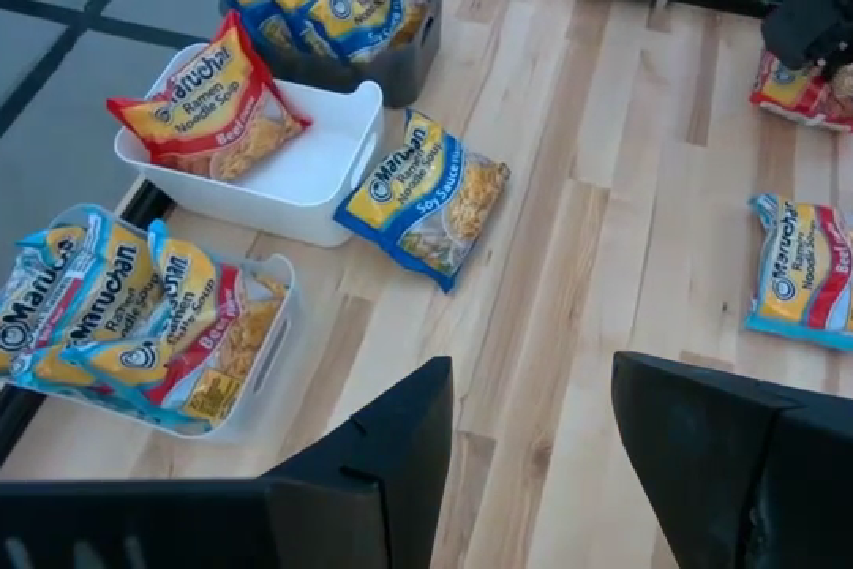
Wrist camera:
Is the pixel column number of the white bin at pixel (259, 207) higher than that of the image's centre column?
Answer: no
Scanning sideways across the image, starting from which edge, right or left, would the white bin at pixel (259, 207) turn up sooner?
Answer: left
